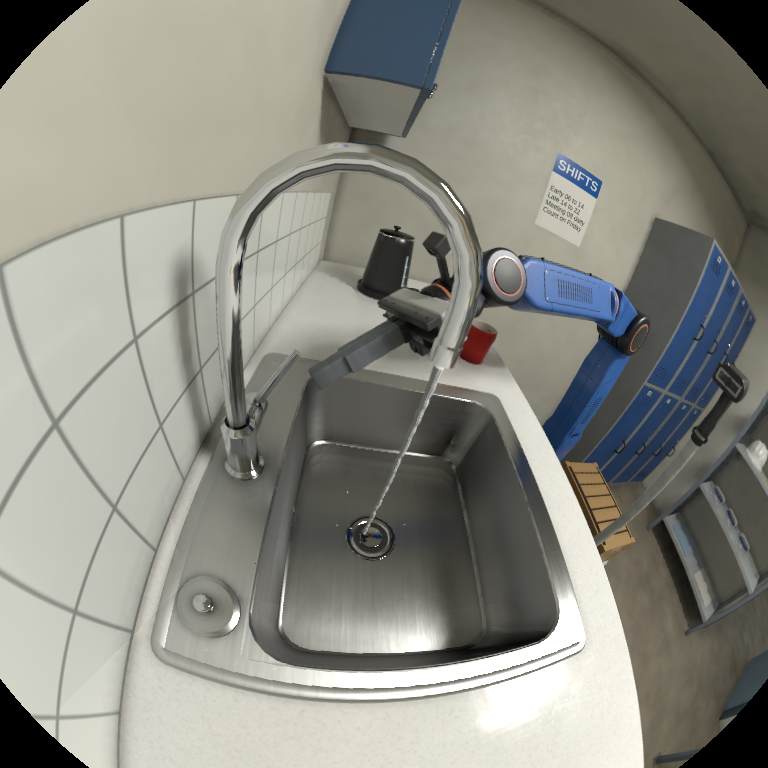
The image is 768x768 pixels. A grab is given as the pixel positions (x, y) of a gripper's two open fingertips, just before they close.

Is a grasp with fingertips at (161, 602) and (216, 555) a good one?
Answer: No

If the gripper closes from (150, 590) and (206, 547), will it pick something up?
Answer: No

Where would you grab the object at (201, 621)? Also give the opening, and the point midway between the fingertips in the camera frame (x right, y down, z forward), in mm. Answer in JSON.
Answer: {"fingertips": [[180, 630], [238, 584]], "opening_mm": 86, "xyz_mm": [-171, 219, 189]}

